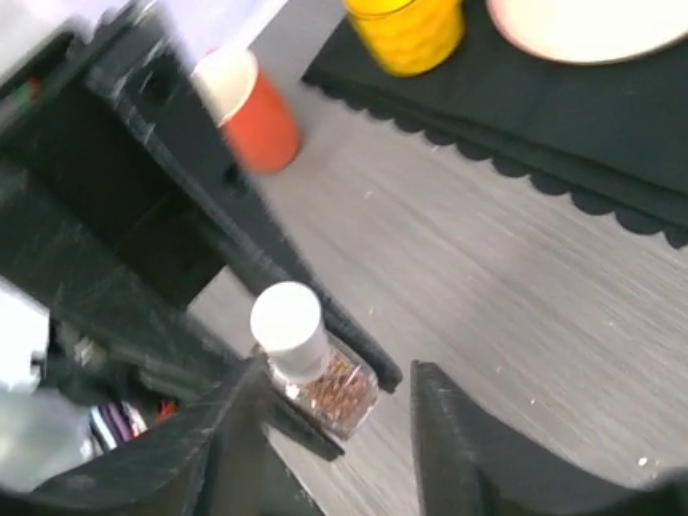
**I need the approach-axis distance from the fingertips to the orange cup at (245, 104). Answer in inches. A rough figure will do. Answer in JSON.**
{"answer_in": 15}

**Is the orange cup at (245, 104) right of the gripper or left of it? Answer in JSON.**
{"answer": "left"}

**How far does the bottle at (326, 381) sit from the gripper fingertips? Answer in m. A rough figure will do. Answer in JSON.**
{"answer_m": 0.03}

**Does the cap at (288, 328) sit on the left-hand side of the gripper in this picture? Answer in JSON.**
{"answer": true}

